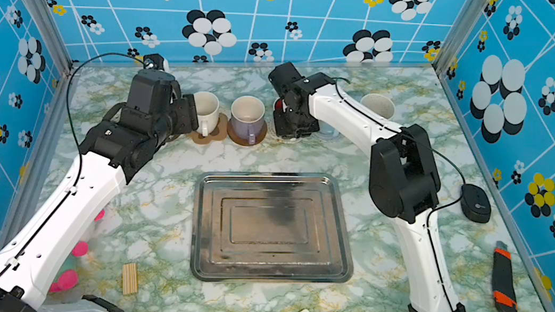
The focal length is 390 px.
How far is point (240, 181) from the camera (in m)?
0.98
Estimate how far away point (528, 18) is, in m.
0.92
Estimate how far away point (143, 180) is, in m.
0.98
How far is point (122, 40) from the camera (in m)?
1.20
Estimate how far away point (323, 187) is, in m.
0.96
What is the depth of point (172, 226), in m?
0.91
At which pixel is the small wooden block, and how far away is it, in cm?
(129, 271), 82.6 cm
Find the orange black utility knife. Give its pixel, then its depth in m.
(505, 303), 0.780 m
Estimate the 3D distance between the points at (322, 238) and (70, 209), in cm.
60.7
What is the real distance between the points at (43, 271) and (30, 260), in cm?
1.8
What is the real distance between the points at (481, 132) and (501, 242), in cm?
31.1
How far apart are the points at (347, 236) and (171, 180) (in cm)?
43.6
